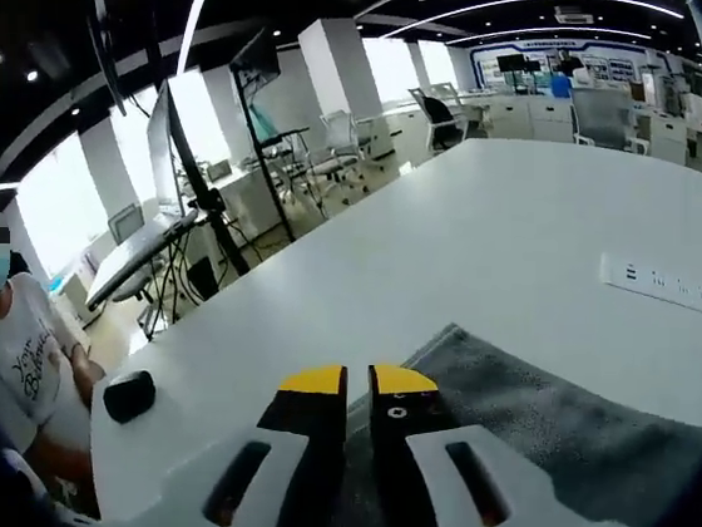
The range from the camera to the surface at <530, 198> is 0.35 metres.
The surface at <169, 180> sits 0.38 metres from the camera.
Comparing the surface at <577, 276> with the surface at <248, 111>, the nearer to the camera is the surface at <577, 276>.
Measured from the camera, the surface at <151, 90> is 2.67 metres away.
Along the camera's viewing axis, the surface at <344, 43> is 3.11 metres out.
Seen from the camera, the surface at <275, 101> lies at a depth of 3.76 metres.
